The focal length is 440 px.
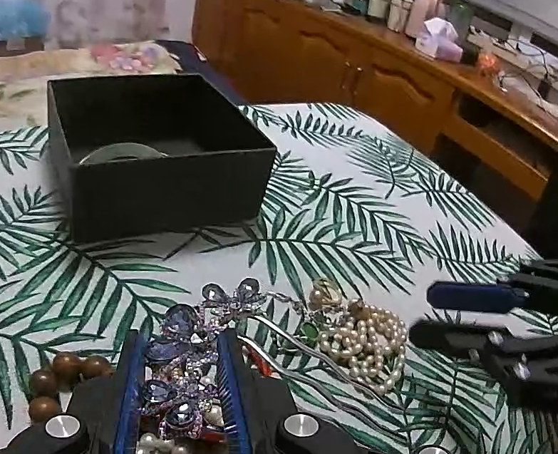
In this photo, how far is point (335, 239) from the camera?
0.312 meters

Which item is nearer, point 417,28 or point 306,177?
point 306,177

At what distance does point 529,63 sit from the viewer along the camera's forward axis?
1343 millimetres

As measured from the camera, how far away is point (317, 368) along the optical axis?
22.2 cm

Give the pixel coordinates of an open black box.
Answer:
(161, 155)

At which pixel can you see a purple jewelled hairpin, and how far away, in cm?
(182, 355), 12.7 cm

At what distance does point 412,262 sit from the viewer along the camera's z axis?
1.040 feet

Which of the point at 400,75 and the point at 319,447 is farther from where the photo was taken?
the point at 400,75

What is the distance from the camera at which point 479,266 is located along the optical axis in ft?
1.116

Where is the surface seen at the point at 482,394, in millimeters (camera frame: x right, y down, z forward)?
(130, 99, 236)

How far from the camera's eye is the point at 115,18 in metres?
1.865

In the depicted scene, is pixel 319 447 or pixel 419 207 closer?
pixel 319 447

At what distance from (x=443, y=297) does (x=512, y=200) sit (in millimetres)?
1153

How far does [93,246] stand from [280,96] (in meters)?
1.673

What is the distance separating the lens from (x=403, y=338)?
244mm

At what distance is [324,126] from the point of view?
0.471 meters

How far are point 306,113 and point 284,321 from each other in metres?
0.306

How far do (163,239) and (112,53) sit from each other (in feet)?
4.246

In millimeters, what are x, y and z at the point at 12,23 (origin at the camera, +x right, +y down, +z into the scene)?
(-1104, -907, 1494)
